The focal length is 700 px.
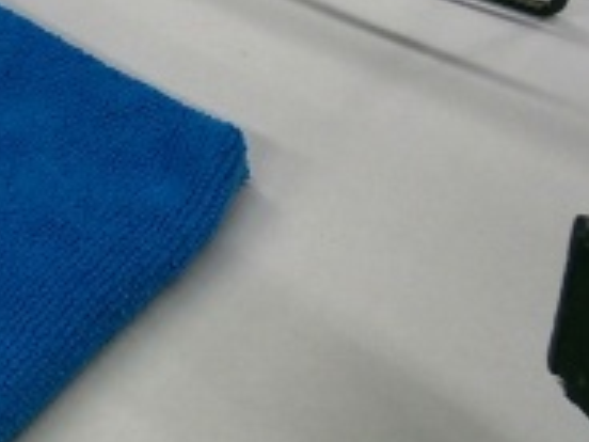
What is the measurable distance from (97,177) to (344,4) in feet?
0.305

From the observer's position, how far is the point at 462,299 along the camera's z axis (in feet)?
0.519

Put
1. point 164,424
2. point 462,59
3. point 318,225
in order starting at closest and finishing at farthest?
point 164,424
point 318,225
point 462,59

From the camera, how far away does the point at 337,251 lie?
6.55 inches

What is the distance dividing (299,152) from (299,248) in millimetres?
29

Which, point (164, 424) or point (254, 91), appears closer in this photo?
point (164, 424)

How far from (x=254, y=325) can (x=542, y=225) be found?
0.224ft

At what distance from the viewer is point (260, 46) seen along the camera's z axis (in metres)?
0.207

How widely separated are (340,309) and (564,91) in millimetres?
83

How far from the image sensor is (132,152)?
0.181 m

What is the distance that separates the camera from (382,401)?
146mm

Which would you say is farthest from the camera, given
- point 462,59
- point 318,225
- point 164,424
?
point 462,59

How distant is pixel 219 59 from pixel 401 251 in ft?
0.271

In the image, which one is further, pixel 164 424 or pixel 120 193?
pixel 120 193

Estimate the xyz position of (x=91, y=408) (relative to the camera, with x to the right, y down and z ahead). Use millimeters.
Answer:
(-45, 41, 149)

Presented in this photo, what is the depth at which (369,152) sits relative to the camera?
0.182m

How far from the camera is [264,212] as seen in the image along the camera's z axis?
17.4 cm

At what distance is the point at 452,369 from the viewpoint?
149 millimetres

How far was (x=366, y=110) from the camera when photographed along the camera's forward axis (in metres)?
0.190

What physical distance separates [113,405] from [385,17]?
0.134 meters

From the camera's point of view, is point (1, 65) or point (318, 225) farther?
point (1, 65)

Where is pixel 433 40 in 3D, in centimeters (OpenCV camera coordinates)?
(3.8, -5.1, 20.2)

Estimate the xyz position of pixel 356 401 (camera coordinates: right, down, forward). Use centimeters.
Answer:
(1.2, 3.7, 14.7)
